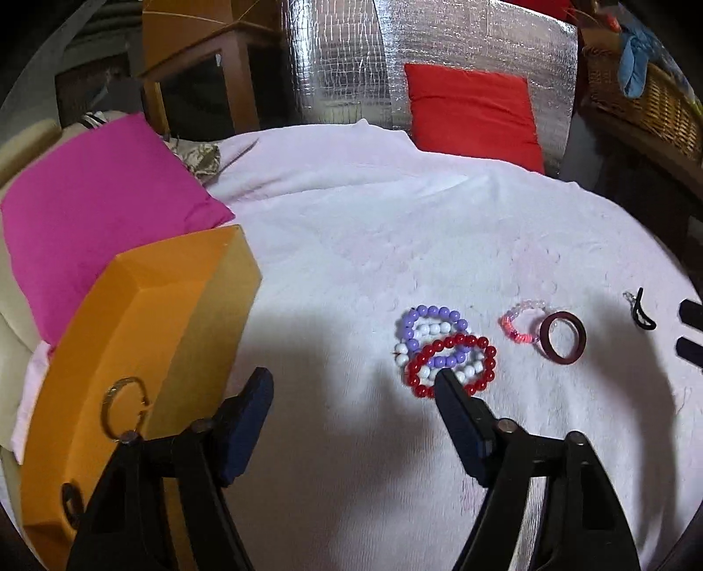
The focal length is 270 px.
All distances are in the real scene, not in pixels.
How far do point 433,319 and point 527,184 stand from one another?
42.8 centimetres

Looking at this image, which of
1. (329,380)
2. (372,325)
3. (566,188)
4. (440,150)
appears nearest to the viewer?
(329,380)

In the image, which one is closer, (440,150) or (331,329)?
(331,329)

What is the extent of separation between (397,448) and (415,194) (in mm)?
351

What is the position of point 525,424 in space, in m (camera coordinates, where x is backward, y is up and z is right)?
(-0.141, -0.083, 0.118)

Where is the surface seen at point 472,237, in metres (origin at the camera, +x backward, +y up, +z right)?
(-0.283, 0.074, 0.139)

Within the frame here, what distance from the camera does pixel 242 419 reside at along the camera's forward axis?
3.09 inches

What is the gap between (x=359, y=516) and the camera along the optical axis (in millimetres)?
118

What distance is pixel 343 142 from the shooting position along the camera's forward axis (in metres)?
0.46

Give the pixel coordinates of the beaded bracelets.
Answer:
(447, 353)

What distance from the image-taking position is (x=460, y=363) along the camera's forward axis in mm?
183

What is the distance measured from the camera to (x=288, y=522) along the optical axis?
115 mm

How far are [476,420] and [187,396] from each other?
152 millimetres

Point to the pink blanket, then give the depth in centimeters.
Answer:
(352, 228), 31.5 centimeters

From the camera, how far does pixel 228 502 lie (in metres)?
0.12

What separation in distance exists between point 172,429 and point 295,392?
0.289 feet

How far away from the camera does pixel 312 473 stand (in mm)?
138

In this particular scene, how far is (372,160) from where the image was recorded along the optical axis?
44.0 centimetres

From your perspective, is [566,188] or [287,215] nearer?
[287,215]
